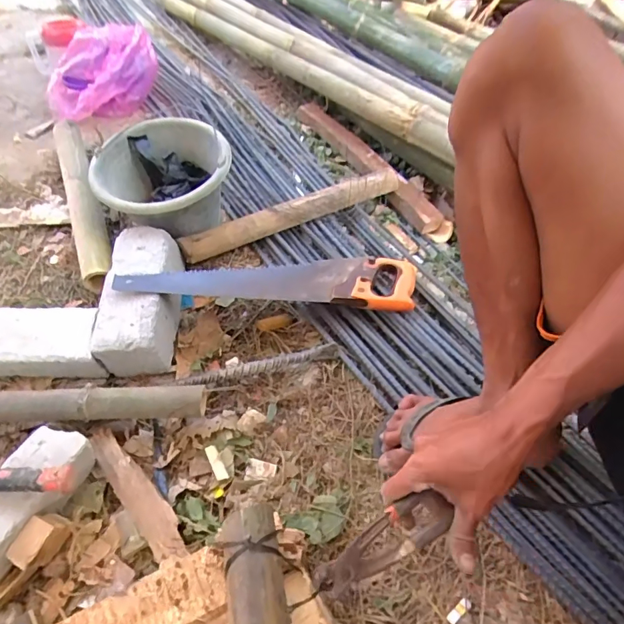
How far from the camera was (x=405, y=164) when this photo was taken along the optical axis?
3.790 feet

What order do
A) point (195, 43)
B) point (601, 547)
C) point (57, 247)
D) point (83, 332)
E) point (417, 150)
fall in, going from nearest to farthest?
point (601, 547) < point (83, 332) < point (57, 247) < point (417, 150) < point (195, 43)

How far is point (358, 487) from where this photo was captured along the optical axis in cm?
63.4

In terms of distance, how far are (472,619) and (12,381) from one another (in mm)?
748

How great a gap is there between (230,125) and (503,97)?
0.96 m

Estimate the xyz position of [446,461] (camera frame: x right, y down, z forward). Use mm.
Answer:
(124, 138, 420)

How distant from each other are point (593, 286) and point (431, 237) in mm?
546

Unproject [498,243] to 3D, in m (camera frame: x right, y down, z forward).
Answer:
(0.200, -0.073, 0.491)

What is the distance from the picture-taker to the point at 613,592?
21.33 inches

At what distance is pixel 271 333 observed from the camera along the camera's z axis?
32.24 inches

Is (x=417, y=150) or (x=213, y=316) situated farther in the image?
(x=417, y=150)

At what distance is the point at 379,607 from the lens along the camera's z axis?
0.54 metres

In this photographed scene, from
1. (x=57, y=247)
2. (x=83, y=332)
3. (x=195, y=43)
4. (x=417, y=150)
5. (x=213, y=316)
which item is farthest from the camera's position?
(x=195, y=43)

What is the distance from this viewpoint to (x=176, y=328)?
0.80m

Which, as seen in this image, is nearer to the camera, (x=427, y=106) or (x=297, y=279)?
(x=297, y=279)

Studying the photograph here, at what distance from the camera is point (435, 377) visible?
2.403 feet

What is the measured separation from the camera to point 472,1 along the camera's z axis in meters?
1.53

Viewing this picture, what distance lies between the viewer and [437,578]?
56.1 cm

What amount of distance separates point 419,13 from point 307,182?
83.7 centimetres

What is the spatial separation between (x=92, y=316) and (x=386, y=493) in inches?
21.53

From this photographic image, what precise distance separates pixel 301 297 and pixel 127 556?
444mm

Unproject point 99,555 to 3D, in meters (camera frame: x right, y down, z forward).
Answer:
(-0.270, 0.310, 0.582)

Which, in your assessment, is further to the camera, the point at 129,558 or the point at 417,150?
the point at 417,150
